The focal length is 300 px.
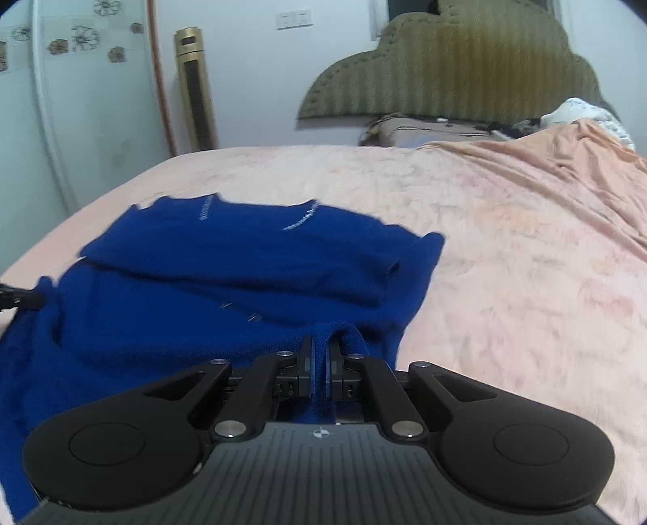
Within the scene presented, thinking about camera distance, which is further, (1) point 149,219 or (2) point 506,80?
(2) point 506,80

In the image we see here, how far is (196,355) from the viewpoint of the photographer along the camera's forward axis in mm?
170

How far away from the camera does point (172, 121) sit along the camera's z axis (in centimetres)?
138.5

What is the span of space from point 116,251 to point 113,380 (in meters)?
0.222

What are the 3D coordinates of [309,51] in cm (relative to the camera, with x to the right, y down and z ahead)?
(-4.8, -103.6, 115.1)

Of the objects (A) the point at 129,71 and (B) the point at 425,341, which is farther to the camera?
(A) the point at 129,71

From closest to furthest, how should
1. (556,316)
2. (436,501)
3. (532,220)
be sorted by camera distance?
(436,501) → (556,316) → (532,220)

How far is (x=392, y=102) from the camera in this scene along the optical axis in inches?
48.67

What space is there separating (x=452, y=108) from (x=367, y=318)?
1.432m

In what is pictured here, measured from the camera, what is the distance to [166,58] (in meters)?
1.162

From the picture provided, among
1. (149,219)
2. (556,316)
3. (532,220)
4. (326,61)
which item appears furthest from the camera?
(326,61)

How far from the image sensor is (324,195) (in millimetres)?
429

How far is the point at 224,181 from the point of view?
530 millimetres

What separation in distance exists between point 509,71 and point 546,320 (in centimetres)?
152.1

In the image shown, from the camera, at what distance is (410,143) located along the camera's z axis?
85.7cm

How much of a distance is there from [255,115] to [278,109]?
0.122 m

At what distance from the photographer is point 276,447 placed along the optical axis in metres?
0.051

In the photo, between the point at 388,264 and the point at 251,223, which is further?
the point at 251,223

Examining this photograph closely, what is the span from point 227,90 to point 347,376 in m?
1.591

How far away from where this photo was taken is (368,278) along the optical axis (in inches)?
9.85

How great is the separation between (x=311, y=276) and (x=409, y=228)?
0.473 feet

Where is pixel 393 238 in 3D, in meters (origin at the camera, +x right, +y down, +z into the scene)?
(0.076, -0.033, 0.305)

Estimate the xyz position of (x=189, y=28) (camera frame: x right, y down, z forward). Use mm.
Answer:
(-573, -1067, 903)
